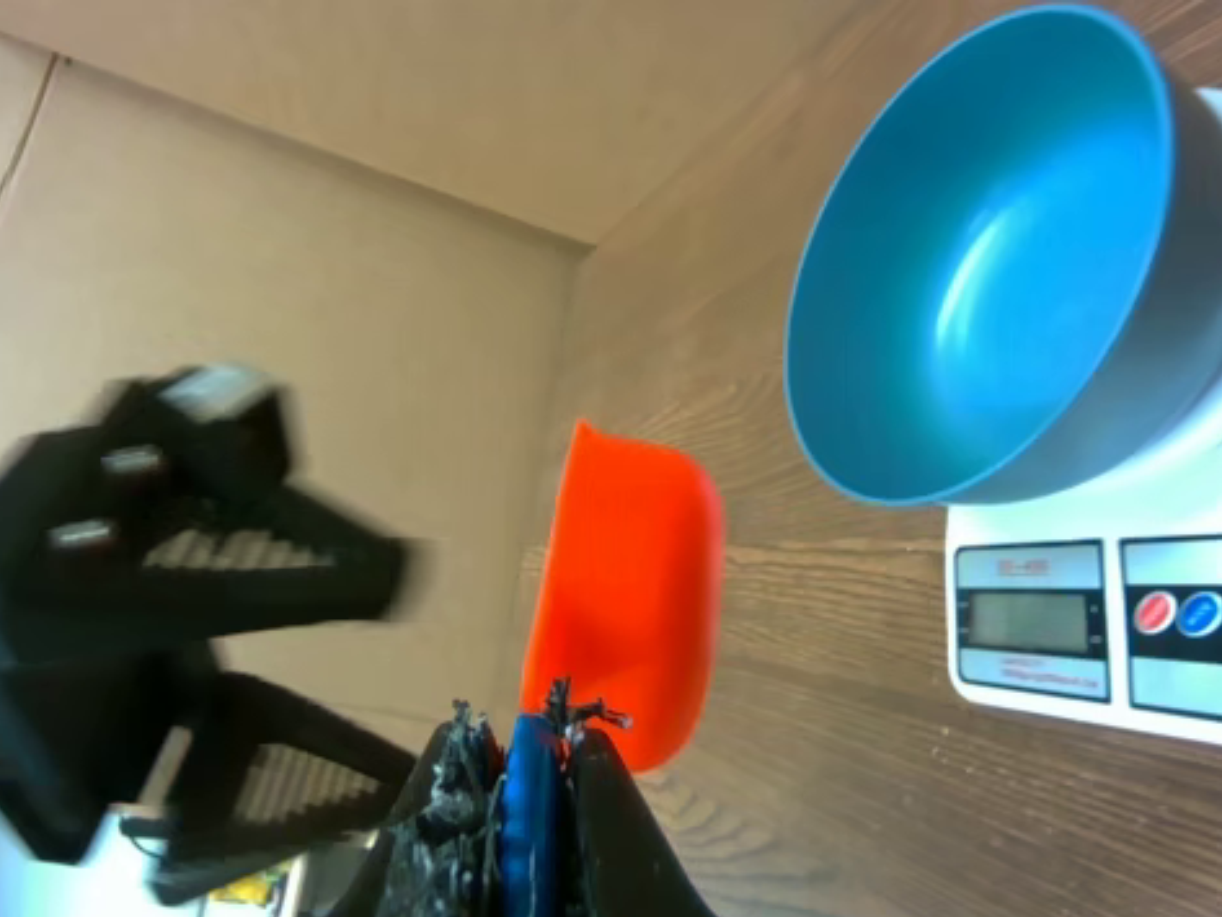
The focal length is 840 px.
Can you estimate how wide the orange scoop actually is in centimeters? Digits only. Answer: 3.0
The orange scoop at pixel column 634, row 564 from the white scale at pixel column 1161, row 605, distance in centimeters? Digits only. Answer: 23.0
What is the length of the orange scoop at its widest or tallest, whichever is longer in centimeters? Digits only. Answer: 4.5
